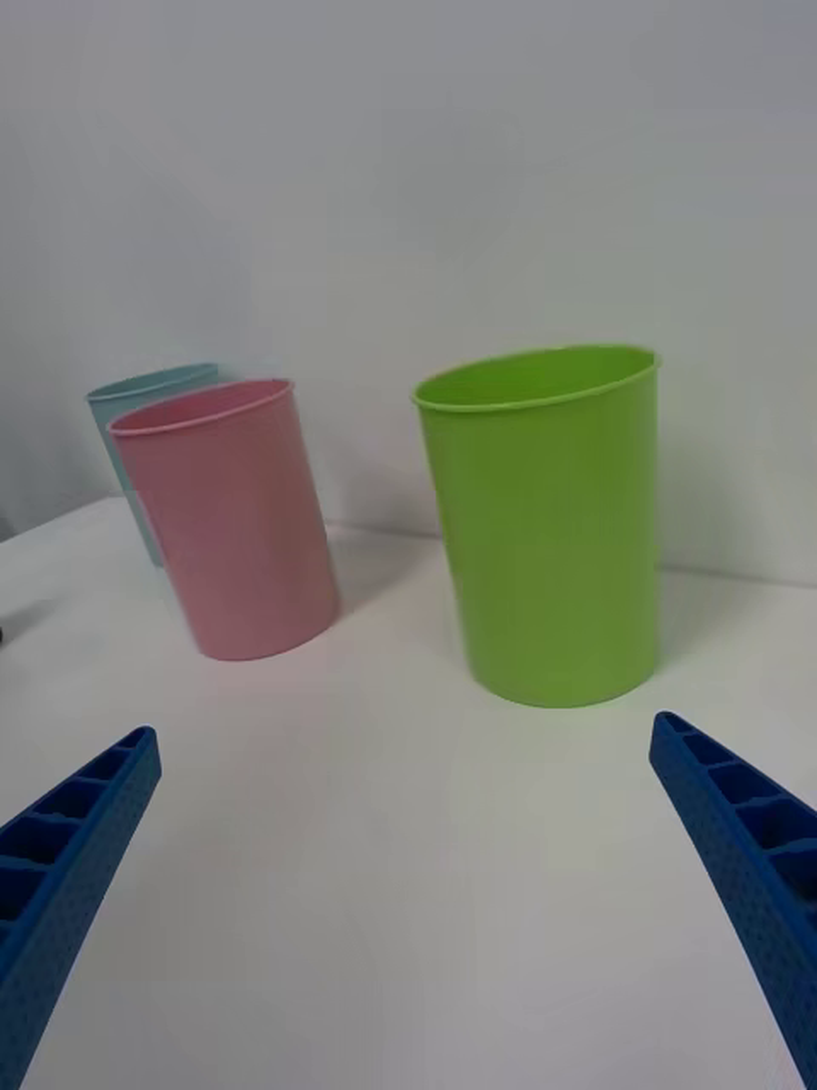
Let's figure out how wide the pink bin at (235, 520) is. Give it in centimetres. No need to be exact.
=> 14 cm
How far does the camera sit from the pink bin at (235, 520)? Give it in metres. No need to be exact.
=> 0.54 m
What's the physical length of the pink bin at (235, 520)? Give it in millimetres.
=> 268 mm
